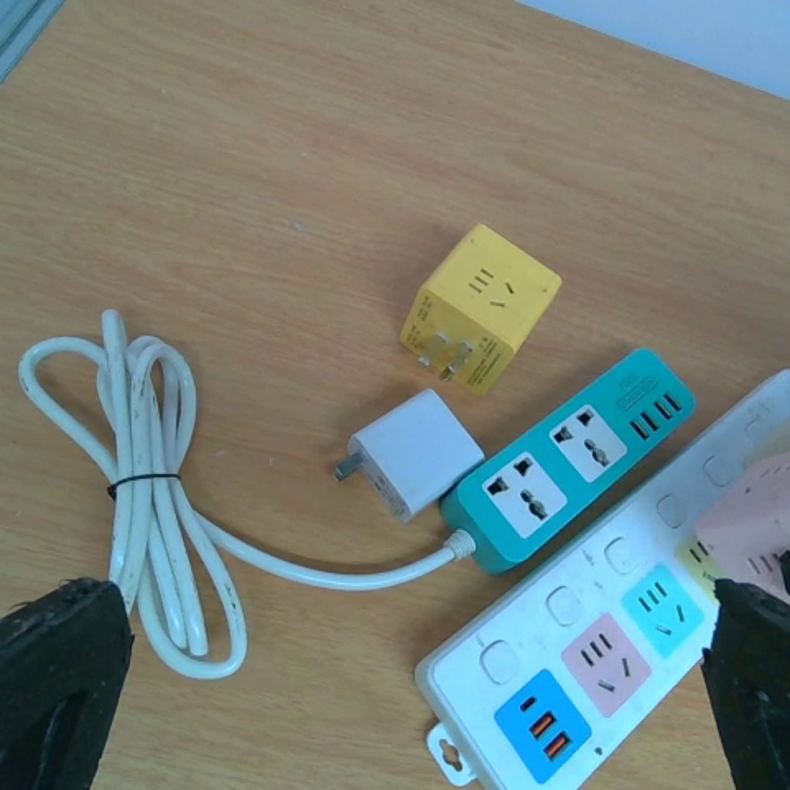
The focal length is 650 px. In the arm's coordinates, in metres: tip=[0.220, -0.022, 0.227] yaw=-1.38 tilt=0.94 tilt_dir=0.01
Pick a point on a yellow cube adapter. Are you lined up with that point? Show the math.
Yellow cube adapter: at (478, 305)
Where the gripper would land if it went straight down: (294, 680)
Error right in the image ≈ 0.071 m
Error up in the image ≈ 0.175 m
Image right, in the arm's axes = (cos(yaw), sin(yaw)) = (cos(-1.38), sin(-1.38)) = (0.190, -0.982)
Image up, in the arm's axes = (-sin(yaw), cos(yaw)) = (0.982, 0.190)
Move = error right × image right + error up × image up = 0.071 × (0.190, -0.982) + 0.175 × (0.982, 0.190) = (0.185, -0.036) m
Target = tip + move = (0.220, -0.022) + (0.185, -0.036) = (0.405, -0.058) m
Length of the move = √(0.185² + (-0.036)²) = 0.188 m
Lined up (within 0.02 m)? 0.188 ≥ 0.02, so no
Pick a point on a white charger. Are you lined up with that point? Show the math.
White charger: at (417, 451)
Where the gripper would land if it went straight down: (294, 680)
Error right in the image ≈ 0.049 m
Error up in the image ≈ 0.105 m
Image right, in the arm's axes = (cos(yaw), sin(yaw)) = (cos(-1.38), sin(-1.38)) = (0.190, -0.982)
Image up, in the arm's axes = (-sin(yaw), cos(yaw)) = (0.982, 0.190)
Move = error right × image right + error up × image up = 0.049 × (0.190, -0.982) + 0.105 × (0.982, 0.190) = (0.112, -0.028) m
Target = tip + move = (0.220, -0.022) + (0.112, -0.028) = (0.332, -0.050) m
Length of the move = √(0.112² + (-0.028)²) = 0.115 m
Lined up (within 0.02 m)? 0.115 ≥ 0.02, so no
